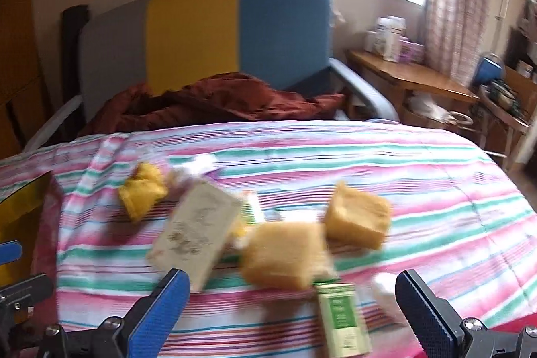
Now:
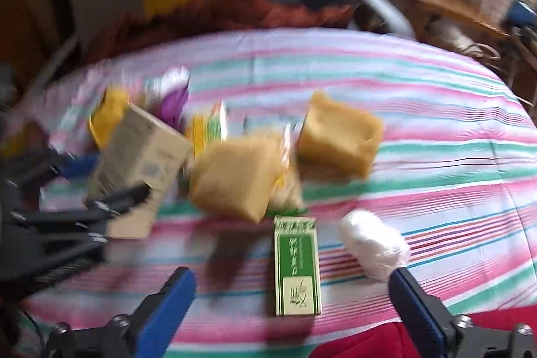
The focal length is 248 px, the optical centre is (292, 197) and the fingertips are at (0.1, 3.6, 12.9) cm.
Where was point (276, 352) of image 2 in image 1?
out of view
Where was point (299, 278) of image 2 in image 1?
[347, 328]
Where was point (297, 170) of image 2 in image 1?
[327, 246]
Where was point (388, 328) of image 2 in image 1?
out of view
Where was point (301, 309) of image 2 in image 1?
[352, 352]
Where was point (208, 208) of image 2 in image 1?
[258, 281]
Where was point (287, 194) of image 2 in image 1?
[321, 266]
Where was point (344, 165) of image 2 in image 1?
[364, 240]
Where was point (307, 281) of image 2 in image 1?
[354, 330]
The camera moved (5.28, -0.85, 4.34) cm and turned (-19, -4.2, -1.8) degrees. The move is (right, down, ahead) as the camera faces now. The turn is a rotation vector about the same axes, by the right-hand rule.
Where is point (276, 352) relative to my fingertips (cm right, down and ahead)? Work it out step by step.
Same point in image 1: out of view, so can't triangulate
Depth by eye ≈ 16.3 cm
Right of the camera ≈ -1.2 cm
Down from the camera ≈ 11.9 cm
Offset = (right, down, depth) - fingertips = (-1.2, 11.9, 16.3) - (0.1, 3.6, 12.9) = (-1.3, 8.3, 3.4) cm
Between the fingers? no
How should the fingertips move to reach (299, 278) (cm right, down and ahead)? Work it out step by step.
Same point in image 1: (347, 328)
Lens distortion: too large to triangulate
Depth by eye ≈ 16.5 cm
Right of the camera ≈ 0.5 cm
Down from the camera ≈ 5.6 cm
Offset = (right, down, depth) - fingertips = (0.5, 5.6, 16.5) - (0.1, 3.6, 12.9) = (0.4, 2.0, 3.6) cm
Between the fingers? no
